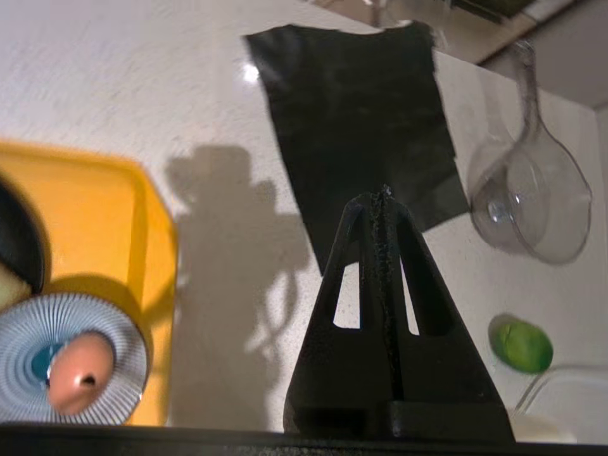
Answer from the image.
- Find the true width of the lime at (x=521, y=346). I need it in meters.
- 0.085 meters
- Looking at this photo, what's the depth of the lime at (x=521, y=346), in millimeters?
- 502 millimeters
